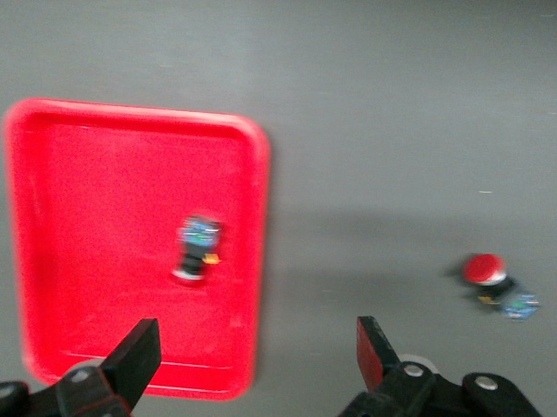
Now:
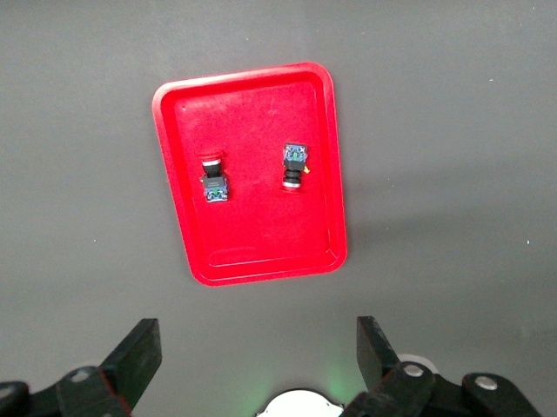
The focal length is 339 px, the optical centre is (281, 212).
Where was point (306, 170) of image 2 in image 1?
[210, 258]
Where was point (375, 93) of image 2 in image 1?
[327, 175]
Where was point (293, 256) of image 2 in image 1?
[179, 366]
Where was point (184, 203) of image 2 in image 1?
[33, 266]
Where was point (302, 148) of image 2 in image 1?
[208, 229]
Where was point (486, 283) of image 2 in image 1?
out of view
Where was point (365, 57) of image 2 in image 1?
[320, 126]
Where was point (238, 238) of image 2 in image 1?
[107, 325]
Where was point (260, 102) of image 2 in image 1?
[167, 152]
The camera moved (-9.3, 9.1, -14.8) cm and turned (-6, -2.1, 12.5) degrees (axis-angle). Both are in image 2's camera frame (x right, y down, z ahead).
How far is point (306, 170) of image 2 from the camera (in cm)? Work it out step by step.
Same point in image 1: (210, 258)
Lens distortion: small
With the camera's turn undone = (210, 258) rotated by (6, 2.1, -12.5) degrees = (231, 235)
Shift in x = 231 − 306 = -75 px
Pixels from centre = 231 − 281 = -50 px
Depth = (focal length × move right − pixels from centre × move ahead) ÷ shift = (339 × (-9.3) − (-50) × (-14.8)) ÷ (-75) = (-3152.7 − 740) ÷ (-75) = -3892.7 ÷ (-75) = 51.9 cm
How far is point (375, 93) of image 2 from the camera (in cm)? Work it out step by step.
Same point in image 1: (327, 175)
Lens distortion: small
With the camera's turn undone = (327, 175) rotated by (6, 2.1, -12.5) degrees = (327, 128)
Shift in x = 327 − 375 = -48 px
Pixels from centre = 327 − 281 = 46 px
Depth = (focal length × move right − pixels from centre × move ahead) ÷ shift = (339 × (-9.3) − 46 × (-14.8)) ÷ (-48) = (-3152.7 − (-680.8)) ÷ (-48) = -2471.9 ÷ (-48) = 51.5 cm
